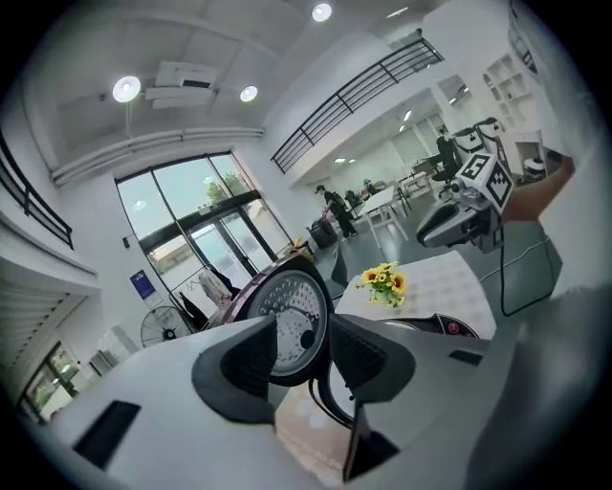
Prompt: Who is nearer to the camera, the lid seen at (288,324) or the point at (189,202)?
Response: The lid seen at (288,324)

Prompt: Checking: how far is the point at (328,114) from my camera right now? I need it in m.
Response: 3.349m

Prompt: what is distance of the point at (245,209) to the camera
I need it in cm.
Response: 402.1cm

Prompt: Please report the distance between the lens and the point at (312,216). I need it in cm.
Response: 553.4cm

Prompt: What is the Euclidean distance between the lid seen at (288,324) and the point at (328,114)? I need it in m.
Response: 5.126m

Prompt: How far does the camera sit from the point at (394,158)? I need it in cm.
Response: 581.1cm

